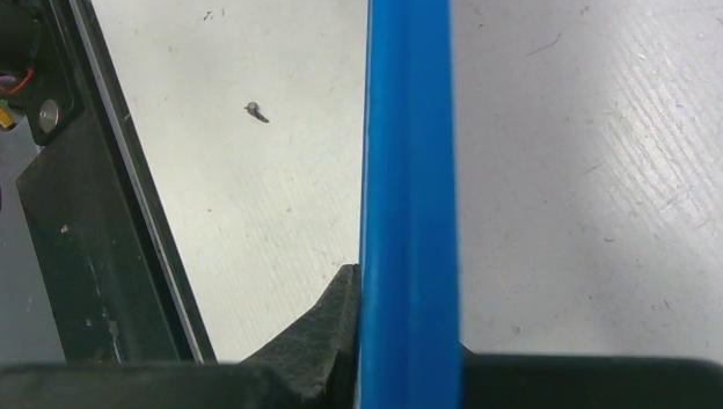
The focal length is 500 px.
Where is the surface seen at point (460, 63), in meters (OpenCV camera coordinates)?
(0.056, -0.079, 0.283)

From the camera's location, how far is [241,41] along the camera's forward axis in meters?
0.37

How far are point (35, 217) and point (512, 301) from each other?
0.45 meters

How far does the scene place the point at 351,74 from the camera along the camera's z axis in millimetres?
318

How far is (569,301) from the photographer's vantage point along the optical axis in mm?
247

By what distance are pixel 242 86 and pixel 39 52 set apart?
251 millimetres

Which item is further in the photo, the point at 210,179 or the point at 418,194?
the point at 210,179

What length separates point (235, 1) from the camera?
14.60 inches

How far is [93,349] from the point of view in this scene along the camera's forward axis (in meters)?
0.43

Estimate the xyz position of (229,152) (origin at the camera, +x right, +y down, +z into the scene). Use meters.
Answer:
(-0.094, -0.037, 0.366)

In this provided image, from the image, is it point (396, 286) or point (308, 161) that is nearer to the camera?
point (396, 286)

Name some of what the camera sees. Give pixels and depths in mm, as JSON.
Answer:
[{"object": "black base rail", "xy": [86, 232], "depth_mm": 444}]

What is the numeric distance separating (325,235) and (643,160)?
184 millimetres

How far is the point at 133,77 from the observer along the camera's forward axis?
42.5 cm

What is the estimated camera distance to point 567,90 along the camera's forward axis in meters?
0.25

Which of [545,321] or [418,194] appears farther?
[545,321]

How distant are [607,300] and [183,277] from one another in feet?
0.97

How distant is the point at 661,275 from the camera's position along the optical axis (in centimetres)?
22.8
